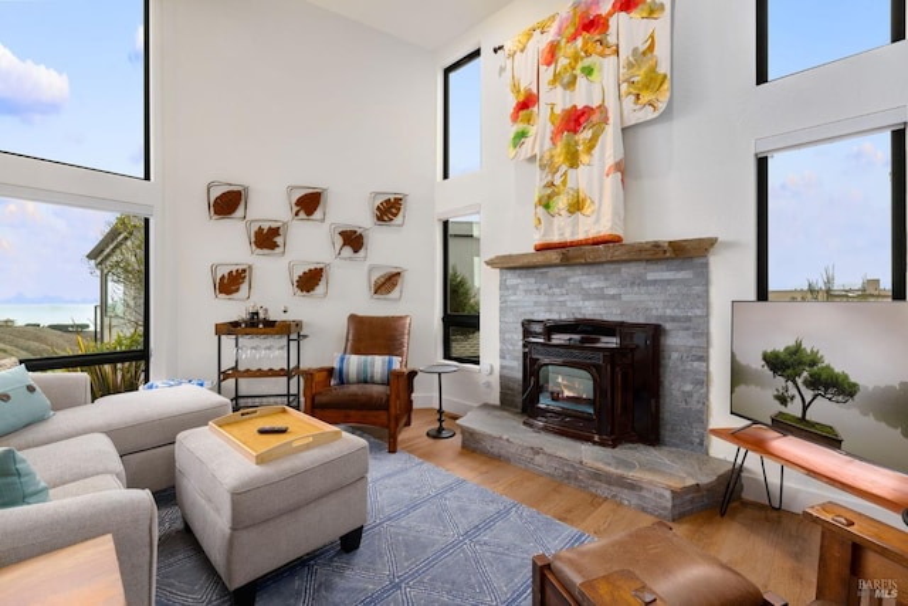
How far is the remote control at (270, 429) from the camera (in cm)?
193.5
